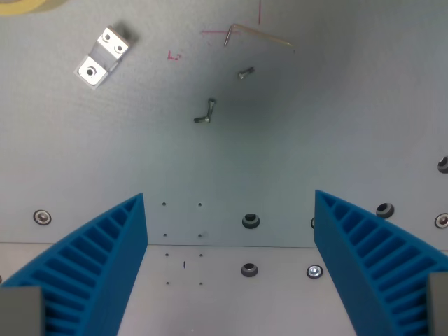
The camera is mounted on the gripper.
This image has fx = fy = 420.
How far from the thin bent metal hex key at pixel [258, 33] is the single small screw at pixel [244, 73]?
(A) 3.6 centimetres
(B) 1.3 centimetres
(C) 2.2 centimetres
(A) 3.6 centimetres
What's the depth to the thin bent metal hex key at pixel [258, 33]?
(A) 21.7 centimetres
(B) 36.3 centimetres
(B) 36.3 centimetres
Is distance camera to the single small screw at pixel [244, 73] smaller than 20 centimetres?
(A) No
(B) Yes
(A) No
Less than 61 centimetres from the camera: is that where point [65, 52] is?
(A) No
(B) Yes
(B) Yes
